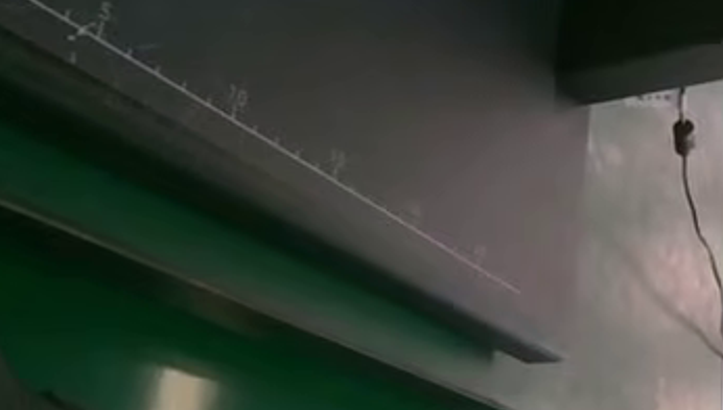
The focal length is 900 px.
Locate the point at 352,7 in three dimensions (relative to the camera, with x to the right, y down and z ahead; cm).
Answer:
(-0.1, -7.4, 35.6)

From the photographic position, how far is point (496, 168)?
430 millimetres

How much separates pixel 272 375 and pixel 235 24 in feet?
0.479

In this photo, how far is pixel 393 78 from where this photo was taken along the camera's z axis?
0.373 meters

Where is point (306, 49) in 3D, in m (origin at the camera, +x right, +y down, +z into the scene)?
(-0.017, -0.054, 0.332)

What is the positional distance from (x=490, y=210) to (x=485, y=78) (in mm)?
62

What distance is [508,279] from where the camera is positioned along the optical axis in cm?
43.2

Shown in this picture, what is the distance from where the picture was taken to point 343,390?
0.410 meters

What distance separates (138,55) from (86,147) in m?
0.031

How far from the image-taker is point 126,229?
29.7 cm

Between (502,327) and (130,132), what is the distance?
215 mm

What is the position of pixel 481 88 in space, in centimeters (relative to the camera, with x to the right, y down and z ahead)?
(5.8, -5.4, 42.5)

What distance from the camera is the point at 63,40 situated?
25.7 centimetres

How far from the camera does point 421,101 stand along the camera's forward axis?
38.5 centimetres

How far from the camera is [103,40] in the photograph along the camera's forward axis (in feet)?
0.874

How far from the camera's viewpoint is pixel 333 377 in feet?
1.332
